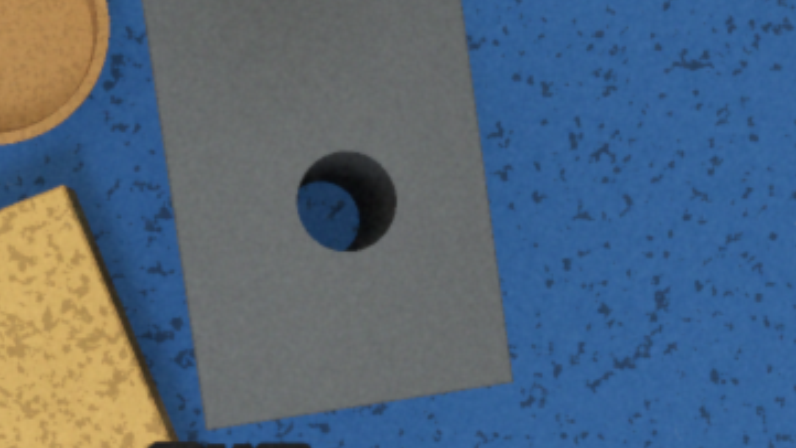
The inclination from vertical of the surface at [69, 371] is 90 degrees.
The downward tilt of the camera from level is 80 degrees.
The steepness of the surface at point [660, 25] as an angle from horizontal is 0 degrees.
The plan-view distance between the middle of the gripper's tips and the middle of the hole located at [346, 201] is 48 millimeters.
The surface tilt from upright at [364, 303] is 90 degrees.
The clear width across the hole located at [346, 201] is 21 millimeters.
